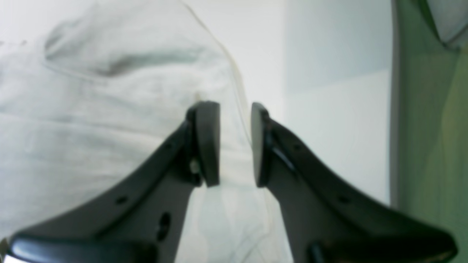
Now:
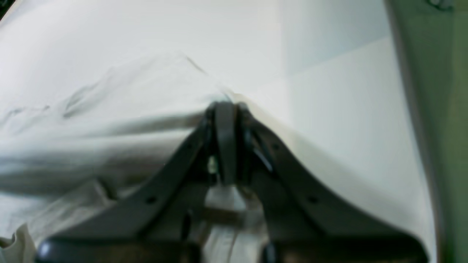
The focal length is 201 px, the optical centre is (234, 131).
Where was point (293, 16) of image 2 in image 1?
[300, 22]
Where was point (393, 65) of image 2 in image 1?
[385, 108]
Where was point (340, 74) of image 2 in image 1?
[336, 108]
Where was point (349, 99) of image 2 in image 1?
[340, 137]
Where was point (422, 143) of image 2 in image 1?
[392, 194]
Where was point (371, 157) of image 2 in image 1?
hidden
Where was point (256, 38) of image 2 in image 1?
[257, 42]
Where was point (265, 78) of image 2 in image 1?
[262, 97]
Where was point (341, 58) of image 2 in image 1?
[340, 89]
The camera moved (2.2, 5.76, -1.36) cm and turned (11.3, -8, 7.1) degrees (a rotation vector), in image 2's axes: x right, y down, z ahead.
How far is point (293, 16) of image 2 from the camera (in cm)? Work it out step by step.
Same point in image 1: (300, 22)
Lens distortion: small
With the camera's turn undone = (300, 22) rotated by (-11.3, 8, -7.1) degrees = (314, 56)
Disparity in y = 56 - 16 = 40 px
Pixels from centre = 56 - 131 = -75 px
Depth = (focal length × move down - pixels from centre × move ahead) / disparity = (201 × 5.76 - (-75) × (-1.36)) / 40 = (1157.76 - 102) / 40 = 1055.76 / 40 = 26.4 cm
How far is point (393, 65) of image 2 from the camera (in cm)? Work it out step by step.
Same point in image 1: (385, 108)
Lens distortion: small
With the camera's turn undone = (385, 108) rotated by (-11.3, 8, -7.1) degrees = (430, 125)
Disparity in y = 125 - 65 = 60 px
Pixels from centre = 125 - 131 = -6 px
Depth = (focal length × move down - pixels from centre × move ahead) / disparity = (201 × 5.76 - (-6) × (-1.36)) / 60 = (1157.76 - 8.16) / 60 = 1149.6 / 60 = 19.2 cm
